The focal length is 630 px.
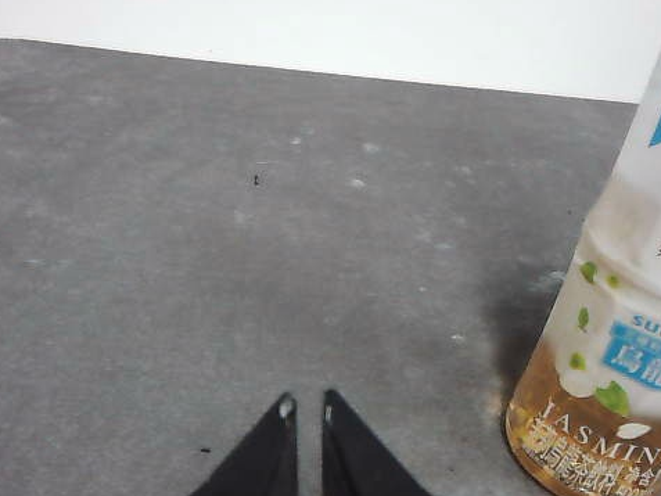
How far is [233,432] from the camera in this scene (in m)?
0.262

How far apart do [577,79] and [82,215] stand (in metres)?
0.571

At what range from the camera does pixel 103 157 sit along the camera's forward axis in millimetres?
462

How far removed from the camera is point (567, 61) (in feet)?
2.335

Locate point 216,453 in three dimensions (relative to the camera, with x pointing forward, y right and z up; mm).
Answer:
(253, -46, -84)

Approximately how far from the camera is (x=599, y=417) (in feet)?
0.750

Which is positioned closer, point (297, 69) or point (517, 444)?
point (517, 444)

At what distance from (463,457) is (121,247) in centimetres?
22.3

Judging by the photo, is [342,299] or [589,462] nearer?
[589,462]

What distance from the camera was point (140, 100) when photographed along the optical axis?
56.6 centimetres

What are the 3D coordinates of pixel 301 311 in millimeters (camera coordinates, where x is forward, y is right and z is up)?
(338, -16, -34)

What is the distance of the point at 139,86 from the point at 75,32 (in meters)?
0.136

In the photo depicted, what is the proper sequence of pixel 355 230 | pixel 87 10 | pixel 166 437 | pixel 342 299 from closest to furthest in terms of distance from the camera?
pixel 166 437, pixel 342 299, pixel 355 230, pixel 87 10

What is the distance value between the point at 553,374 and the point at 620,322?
1.45 inches

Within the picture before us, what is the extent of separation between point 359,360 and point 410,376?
0.026 m

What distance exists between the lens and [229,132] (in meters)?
0.531

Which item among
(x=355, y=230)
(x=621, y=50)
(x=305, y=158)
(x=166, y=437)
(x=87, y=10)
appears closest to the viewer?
(x=166, y=437)

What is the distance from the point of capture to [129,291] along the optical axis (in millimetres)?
333

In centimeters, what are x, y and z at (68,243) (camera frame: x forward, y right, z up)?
(36.4, -15.3, 0.3)

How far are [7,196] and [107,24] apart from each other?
0.335 m

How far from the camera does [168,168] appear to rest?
1.513 feet

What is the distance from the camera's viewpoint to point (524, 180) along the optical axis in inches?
20.43

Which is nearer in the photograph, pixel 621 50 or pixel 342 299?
pixel 342 299
